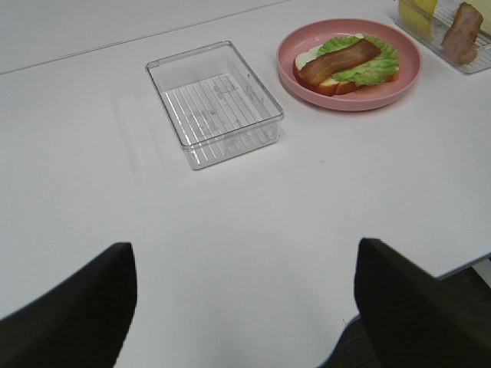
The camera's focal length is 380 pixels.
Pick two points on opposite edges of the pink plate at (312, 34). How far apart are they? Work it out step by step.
True size ≈ 20.3 cm
Edge pixels: (278, 64), (421, 64)
Apparent size = 421 - 278 = 143 px
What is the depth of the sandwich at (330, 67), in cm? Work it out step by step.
True size ≈ 15.5 cm
Edge pixels: (295, 77), (396, 50)
Apparent size = sqrt((396 - 295)^2 + (77 - 50)^2) = 105 px
Distance = focal length * true size / apparent size = 380 * 15.5 / 105 = 56.1 cm
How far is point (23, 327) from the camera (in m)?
0.073
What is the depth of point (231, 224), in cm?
41.8
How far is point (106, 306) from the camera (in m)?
0.097
